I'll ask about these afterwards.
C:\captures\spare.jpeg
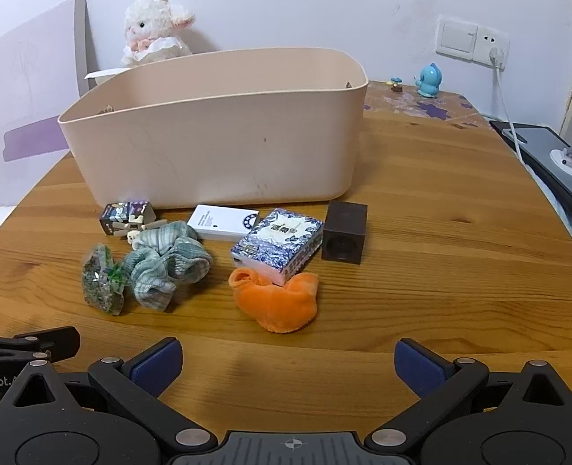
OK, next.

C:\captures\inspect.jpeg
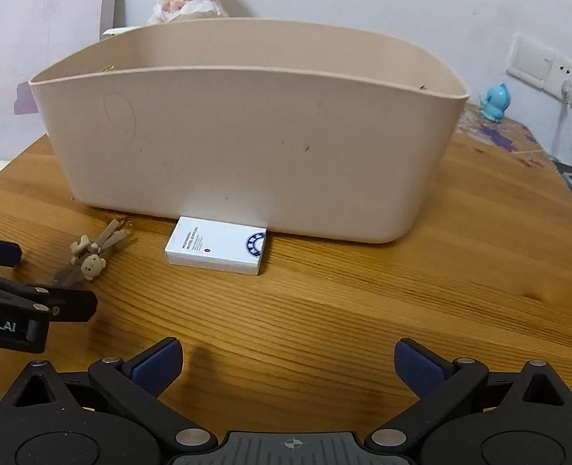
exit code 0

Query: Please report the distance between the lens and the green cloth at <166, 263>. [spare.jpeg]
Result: 205mm
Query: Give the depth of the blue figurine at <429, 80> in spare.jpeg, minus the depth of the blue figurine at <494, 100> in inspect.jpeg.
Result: 110mm
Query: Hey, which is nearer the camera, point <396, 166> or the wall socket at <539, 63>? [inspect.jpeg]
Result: point <396, 166>
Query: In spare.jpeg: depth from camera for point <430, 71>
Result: 538mm
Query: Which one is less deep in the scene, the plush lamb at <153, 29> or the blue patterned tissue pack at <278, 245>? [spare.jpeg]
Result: the blue patterned tissue pack
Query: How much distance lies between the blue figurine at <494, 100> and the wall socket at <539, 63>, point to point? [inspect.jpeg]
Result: 150mm
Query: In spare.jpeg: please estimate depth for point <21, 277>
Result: 257mm
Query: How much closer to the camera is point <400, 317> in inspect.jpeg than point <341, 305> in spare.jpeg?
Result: 44mm
